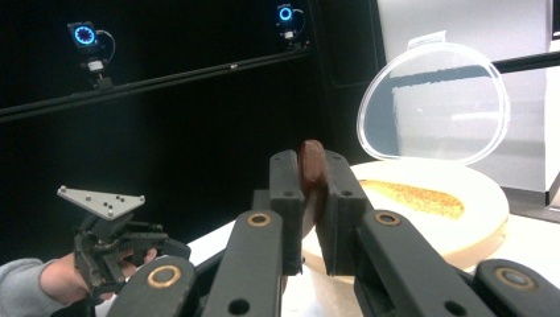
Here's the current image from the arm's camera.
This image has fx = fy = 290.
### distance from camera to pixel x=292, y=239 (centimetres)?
Maybe 8.1 cm.

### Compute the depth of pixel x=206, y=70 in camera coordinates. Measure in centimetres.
123.8 cm, roughly.

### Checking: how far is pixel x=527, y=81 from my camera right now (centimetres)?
Pixel x=527, y=81 sits about 143.5 cm away.

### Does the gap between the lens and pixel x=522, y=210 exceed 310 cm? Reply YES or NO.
NO

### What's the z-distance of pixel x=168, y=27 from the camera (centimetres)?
It's about 115.6 cm away.

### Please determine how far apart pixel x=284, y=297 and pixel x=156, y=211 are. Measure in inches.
Just about 37.3 in.

